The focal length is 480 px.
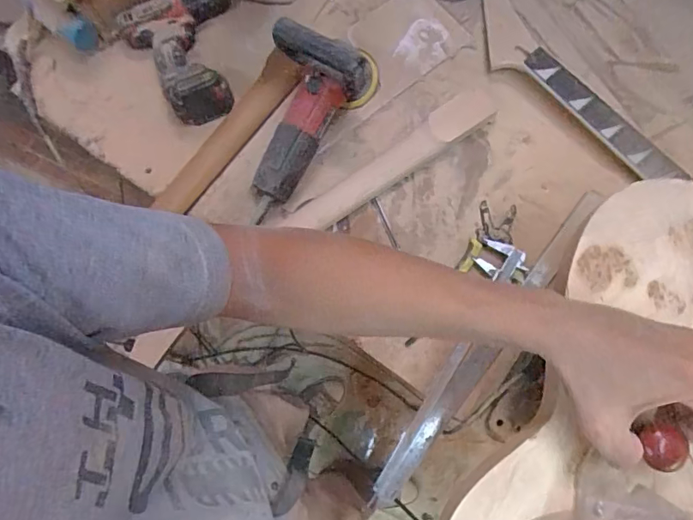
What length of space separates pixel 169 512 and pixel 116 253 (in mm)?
178

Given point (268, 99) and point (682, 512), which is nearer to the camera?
point (682, 512)

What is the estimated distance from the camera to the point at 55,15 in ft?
2.474

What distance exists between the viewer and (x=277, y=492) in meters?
0.467

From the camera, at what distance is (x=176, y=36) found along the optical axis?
0.777 m

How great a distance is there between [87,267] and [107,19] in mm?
656

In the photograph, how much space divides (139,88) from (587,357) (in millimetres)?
758

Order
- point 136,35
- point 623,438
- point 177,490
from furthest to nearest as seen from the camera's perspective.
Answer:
point 136,35 → point 177,490 → point 623,438

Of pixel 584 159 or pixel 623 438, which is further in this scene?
pixel 584 159

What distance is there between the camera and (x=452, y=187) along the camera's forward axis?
2.402ft

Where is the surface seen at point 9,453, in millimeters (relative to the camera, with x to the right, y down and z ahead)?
(-143, 83, 207)

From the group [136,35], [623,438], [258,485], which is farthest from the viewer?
[136,35]

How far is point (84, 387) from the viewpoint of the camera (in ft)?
0.857

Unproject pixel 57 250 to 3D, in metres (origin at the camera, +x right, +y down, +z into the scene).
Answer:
(-0.151, -0.004, 0.258)

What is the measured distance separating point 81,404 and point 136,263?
0.081 metres

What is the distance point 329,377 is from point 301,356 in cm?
10.2

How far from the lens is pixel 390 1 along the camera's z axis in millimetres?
803

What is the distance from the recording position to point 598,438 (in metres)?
0.301

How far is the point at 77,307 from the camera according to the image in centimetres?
26.5

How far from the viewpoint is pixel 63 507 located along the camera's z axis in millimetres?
228

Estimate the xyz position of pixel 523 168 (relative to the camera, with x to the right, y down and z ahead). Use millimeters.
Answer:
(273, -140, 731)

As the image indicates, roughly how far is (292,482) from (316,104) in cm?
49.4

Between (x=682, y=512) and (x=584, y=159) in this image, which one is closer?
(x=682, y=512)
